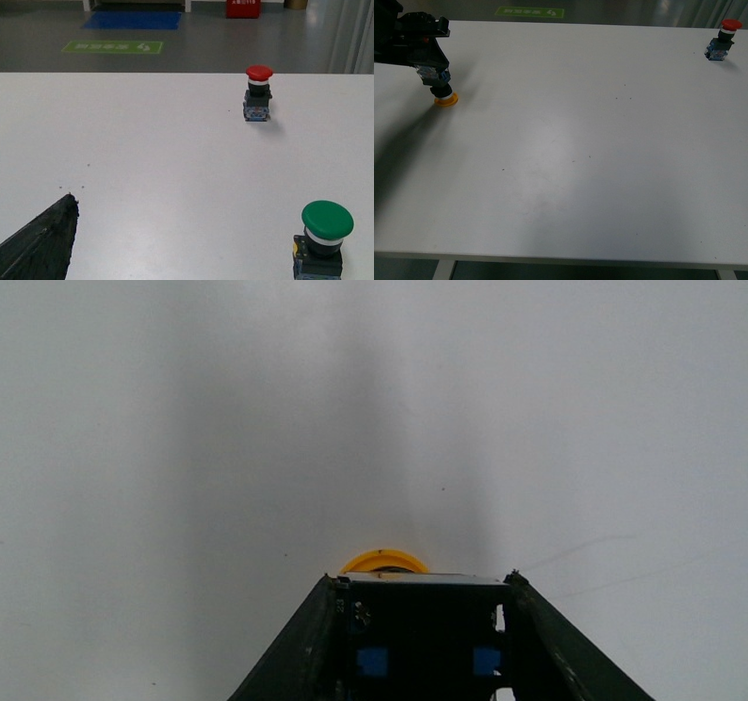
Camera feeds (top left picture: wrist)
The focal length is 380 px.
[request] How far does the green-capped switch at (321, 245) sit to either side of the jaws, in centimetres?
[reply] right 7.6 cm
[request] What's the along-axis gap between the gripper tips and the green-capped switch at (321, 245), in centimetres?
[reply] 10.3 cm
